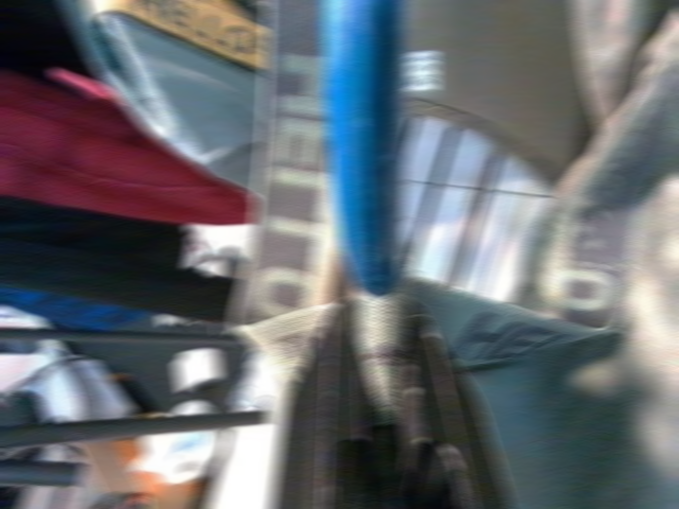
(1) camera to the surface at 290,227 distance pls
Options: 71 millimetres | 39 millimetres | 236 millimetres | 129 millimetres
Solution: 129 millimetres
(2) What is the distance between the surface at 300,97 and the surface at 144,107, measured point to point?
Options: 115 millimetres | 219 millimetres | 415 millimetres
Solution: 219 millimetres
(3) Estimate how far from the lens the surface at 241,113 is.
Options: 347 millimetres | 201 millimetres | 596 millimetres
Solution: 347 millimetres
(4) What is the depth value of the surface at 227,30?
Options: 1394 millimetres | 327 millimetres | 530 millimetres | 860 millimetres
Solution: 327 millimetres
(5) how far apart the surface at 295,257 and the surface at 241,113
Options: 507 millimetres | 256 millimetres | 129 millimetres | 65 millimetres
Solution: 256 millimetres
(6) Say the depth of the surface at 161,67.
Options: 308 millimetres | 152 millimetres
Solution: 308 millimetres
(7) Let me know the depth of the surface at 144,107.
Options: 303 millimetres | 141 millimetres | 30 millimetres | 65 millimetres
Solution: 303 millimetres
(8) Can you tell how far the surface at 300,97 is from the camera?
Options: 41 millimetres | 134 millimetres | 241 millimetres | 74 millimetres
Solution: 134 millimetres
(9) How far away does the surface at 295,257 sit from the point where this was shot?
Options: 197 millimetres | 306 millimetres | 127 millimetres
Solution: 127 millimetres
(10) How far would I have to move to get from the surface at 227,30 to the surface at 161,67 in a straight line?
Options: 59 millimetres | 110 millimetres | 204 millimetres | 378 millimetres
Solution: 59 millimetres
